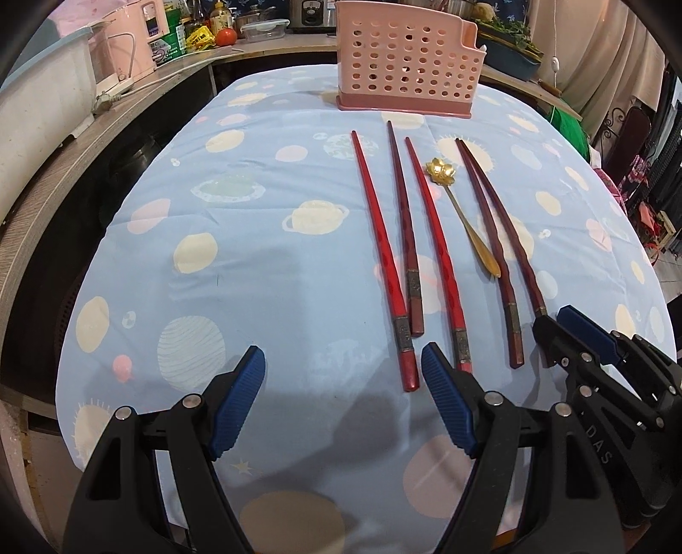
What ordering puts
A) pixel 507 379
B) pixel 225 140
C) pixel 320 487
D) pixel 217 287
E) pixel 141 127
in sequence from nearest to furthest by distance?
pixel 320 487 → pixel 507 379 → pixel 217 287 → pixel 225 140 → pixel 141 127

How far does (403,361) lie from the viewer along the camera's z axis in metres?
0.127

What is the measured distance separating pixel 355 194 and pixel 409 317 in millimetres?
103

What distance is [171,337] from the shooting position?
0.433 feet

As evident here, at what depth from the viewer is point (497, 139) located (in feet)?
0.833

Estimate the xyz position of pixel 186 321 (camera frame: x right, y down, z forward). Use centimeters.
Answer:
(-9.4, 2.7, 13.8)

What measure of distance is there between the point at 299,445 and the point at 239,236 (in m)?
0.136

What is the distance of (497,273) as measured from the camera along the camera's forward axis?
0.150m

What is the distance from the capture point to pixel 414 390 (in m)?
0.120

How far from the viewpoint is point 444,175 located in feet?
0.644

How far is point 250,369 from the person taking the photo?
0.327ft

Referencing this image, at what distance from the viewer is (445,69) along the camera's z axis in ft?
0.732

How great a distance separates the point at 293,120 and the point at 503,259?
25.9 centimetres

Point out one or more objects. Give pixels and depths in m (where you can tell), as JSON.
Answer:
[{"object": "pink perforated holder", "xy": [405, 64], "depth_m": 0.220}, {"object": "gold flower-bowled spoon", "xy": [462, 217], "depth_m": 0.182}, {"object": "white bin", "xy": [38, 119]}, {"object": "blue planet-print tablecloth", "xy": [255, 264], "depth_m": 0.158}, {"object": "wooden counter", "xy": [141, 98]}, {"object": "bright red chopstick", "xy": [408, 375], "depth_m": 0.123}]

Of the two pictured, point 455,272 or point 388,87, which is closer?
point 455,272

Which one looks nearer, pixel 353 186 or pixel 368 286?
pixel 368 286

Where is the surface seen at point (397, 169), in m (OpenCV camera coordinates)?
(0.048, -0.091, 0.207)

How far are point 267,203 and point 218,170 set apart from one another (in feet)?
0.256
